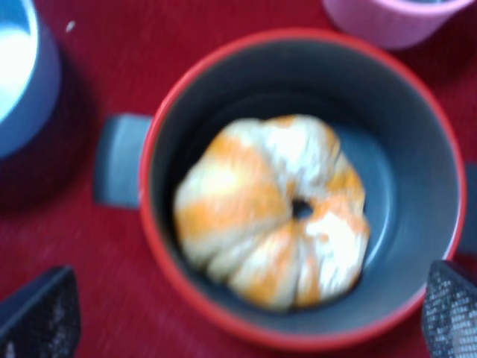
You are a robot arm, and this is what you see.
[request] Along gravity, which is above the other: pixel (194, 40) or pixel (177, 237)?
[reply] Pixel (177, 237).
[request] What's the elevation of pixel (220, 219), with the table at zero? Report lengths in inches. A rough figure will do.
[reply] 2 inches.
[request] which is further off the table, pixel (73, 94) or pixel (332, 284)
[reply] Pixel (332, 284).
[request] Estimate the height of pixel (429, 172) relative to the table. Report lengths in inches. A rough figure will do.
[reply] 2 inches.
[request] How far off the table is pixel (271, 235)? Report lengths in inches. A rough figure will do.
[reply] 2 inches.
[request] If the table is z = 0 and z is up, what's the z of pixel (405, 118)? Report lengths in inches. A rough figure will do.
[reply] 2 inches.
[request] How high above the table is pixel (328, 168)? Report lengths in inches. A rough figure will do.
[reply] 1 inch.
